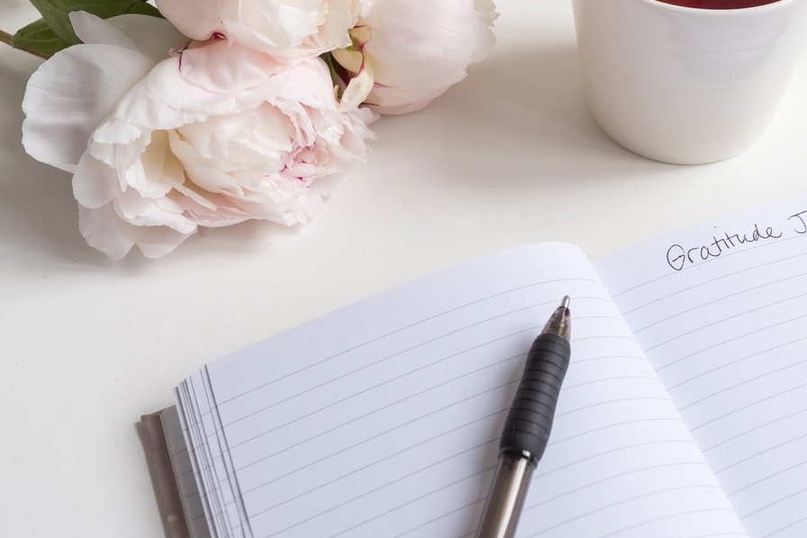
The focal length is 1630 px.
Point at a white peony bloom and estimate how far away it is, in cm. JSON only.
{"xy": [185, 132], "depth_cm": 52.6}
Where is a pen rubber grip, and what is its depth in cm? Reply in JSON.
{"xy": [537, 398], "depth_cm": 48.8}
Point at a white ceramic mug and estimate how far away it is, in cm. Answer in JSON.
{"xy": [685, 46], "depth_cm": 54.6}
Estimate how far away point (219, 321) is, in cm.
54.7
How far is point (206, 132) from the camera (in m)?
0.52
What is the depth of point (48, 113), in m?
0.53
